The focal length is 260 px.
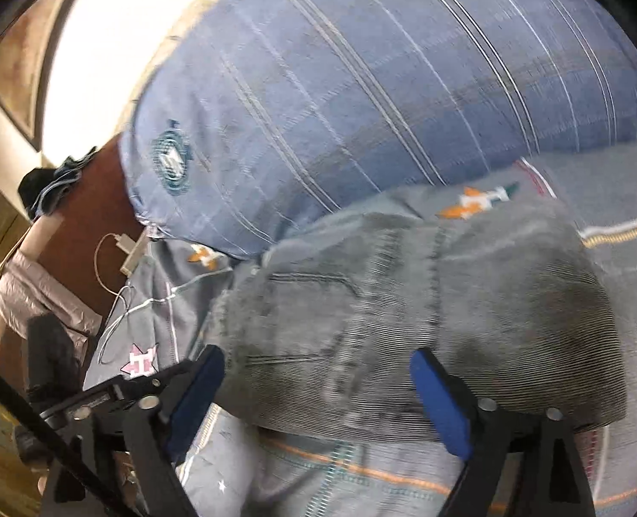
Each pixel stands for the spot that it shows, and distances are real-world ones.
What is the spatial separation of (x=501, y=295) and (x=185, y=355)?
1.636 feet

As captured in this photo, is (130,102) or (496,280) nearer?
(496,280)

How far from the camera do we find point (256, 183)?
43.4 cm

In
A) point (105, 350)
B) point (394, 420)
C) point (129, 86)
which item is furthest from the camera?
point (129, 86)

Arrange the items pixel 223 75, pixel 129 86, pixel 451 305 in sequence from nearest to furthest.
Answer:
pixel 451 305 → pixel 223 75 → pixel 129 86

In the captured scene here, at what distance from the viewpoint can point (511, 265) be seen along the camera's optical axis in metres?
0.149

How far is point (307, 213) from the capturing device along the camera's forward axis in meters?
0.438

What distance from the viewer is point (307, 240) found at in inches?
16.31

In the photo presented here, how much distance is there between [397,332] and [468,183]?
0.260 metres

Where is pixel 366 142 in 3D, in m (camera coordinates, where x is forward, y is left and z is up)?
(0.332, -0.066, 0.158)

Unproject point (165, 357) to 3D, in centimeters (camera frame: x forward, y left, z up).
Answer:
(42.5, 29.8, -18.8)

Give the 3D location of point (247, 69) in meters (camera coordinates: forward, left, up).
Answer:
(0.321, 0.107, 0.297)

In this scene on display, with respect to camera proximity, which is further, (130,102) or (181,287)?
(130,102)

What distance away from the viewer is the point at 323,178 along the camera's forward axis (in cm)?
38.7

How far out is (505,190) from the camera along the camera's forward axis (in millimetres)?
239

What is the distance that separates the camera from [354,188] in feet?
1.256

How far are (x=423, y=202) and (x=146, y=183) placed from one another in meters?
0.628

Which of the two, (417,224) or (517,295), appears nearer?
(517,295)

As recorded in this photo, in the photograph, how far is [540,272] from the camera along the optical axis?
0.137 meters

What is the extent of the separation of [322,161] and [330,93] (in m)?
0.104

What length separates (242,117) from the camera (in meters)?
0.373

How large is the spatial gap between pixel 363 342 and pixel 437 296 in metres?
0.056

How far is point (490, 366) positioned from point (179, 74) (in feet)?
1.984
